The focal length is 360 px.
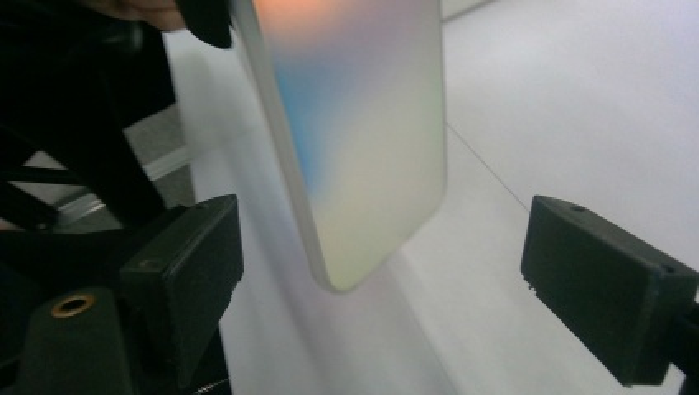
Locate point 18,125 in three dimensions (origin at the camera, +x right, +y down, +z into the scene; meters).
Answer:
(-0.368, -0.080, 0.397)

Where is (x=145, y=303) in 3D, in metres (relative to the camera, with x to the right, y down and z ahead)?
(-0.032, 0.017, 0.056)

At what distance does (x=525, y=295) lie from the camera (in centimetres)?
19.2

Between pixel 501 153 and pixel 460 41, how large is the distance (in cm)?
13.3

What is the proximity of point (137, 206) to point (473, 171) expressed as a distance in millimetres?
502

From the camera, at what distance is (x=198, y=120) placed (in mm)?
344

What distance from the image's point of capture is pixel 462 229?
222 mm

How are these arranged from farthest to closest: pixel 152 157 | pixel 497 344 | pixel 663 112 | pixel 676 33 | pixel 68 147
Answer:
pixel 152 157, pixel 68 147, pixel 676 33, pixel 663 112, pixel 497 344

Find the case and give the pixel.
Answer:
(363, 140)

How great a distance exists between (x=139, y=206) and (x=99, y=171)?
89 mm

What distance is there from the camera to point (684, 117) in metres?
0.228

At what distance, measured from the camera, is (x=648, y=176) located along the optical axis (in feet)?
0.696

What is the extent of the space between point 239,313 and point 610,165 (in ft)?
0.820

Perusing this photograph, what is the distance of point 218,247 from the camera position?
0.239 ft

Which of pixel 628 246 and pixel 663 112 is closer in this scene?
pixel 628 246

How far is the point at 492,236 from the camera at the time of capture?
0.704 ft

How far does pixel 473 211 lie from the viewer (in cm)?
22.6

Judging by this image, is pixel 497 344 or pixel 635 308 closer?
pixel 635 308
